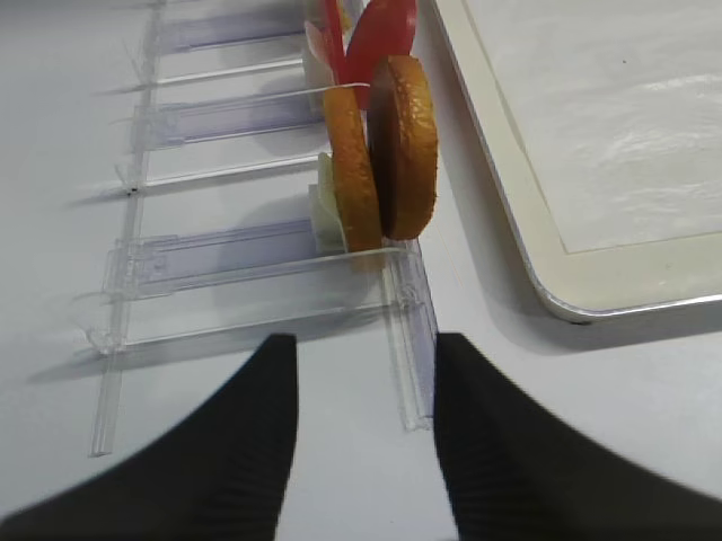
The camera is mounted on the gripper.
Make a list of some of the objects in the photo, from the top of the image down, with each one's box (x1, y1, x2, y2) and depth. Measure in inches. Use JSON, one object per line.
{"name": "red plastic object", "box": [343, 0, 417, 109], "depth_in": 14.2}
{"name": "red plastic object", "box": [323, 0, 349, 85], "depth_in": 13.9}
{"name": "beige tray", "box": [433, 0, 722, 322], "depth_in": 12.3}
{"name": "brown bread bun", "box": [368, 56, 438, 240], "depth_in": 9.5}
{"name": "brown bread bun", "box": [324, 87, 382, 251], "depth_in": 10.0}

